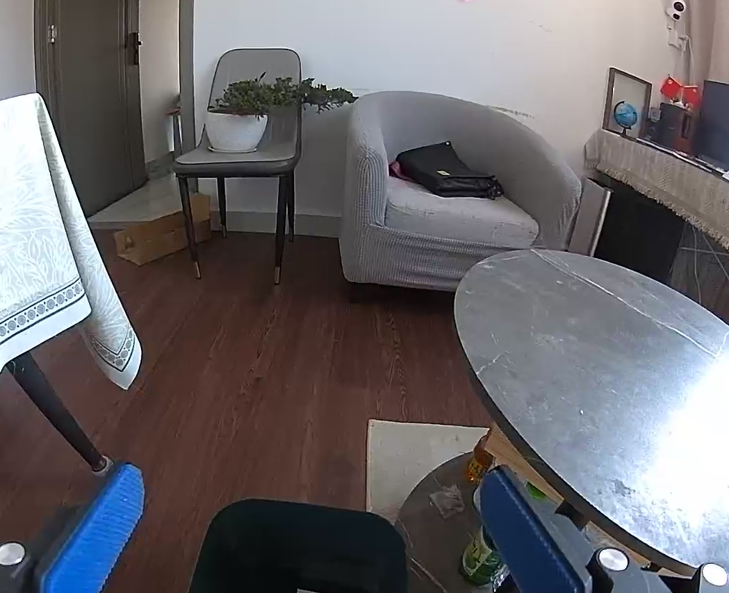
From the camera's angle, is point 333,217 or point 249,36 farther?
point 333,217

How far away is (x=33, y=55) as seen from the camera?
137.1 cm

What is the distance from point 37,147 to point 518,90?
1.73 metres

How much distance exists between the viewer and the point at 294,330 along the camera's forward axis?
1.23 meters

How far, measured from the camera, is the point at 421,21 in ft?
4.74

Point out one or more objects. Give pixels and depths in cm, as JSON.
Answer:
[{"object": "crumpled scrap", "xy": [448, 501], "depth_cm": 62.2}, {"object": "black bag", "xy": [452, 171], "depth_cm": 139.3}, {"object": "plant", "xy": [244, 116], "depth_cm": 129.0}, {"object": "dark square trash bin", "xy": [288, 589], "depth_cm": 53.8}]

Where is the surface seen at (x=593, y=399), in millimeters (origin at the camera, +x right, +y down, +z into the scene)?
(179, 72, 288)

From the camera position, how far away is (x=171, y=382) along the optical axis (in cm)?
97.9

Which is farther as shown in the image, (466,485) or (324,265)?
(324,265)

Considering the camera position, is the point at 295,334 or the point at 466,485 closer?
the point at 466,485

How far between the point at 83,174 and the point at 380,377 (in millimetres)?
2026

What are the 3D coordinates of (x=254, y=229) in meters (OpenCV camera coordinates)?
(-0.494, -0.310, 1.883)

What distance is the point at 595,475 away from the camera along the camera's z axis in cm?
22.3

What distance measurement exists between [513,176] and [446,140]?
0.32 m

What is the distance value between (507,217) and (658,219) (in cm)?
86.4

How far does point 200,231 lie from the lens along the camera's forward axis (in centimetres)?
172.7

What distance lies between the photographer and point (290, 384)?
102.5 centimetres

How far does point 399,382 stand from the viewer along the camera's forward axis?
42.69 inches
